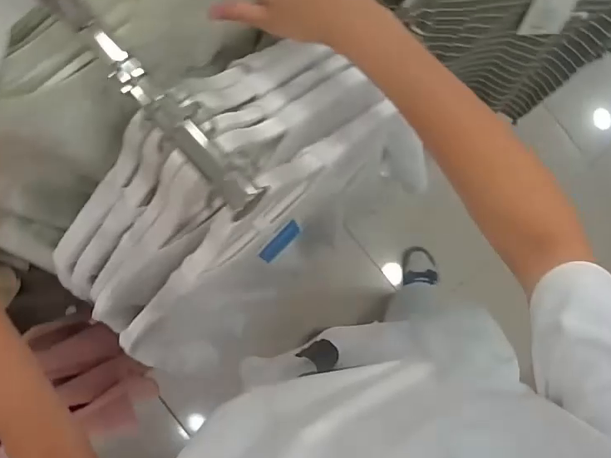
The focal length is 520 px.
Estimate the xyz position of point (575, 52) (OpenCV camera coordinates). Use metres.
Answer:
(0.509, -0.340, 0.836)

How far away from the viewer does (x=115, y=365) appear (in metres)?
0.821

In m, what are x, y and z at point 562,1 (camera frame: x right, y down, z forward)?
(0.377, -0.341, 0.638)

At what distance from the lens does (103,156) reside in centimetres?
59.6

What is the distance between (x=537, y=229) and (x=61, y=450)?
44.1cm

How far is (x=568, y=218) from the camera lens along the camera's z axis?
375 mm

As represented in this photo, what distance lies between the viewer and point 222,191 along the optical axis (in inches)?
13.85

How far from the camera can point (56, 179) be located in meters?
0.562

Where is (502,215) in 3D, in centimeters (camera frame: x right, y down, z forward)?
(15.8, -1.2, 39.1)

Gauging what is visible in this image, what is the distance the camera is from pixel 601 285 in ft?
0.997

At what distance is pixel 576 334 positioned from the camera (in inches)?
11.05

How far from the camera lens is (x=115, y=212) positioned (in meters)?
0.529

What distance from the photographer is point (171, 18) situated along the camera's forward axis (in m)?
0.465
